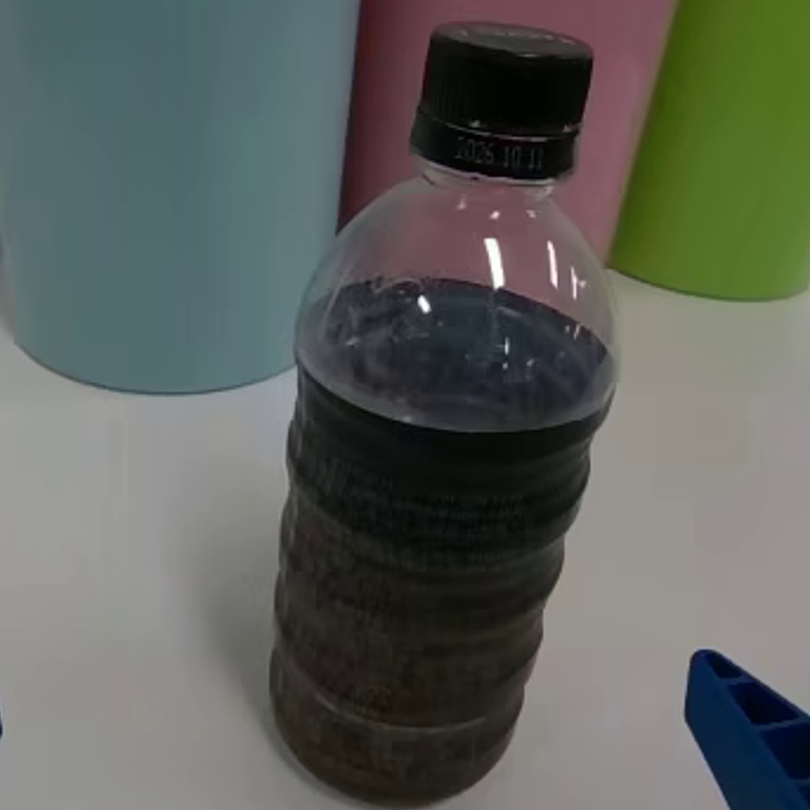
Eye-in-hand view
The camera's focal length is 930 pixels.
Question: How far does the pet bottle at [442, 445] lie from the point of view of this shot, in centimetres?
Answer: 17.9 centimetres

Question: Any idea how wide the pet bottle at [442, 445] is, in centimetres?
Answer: 6.3 centimetres

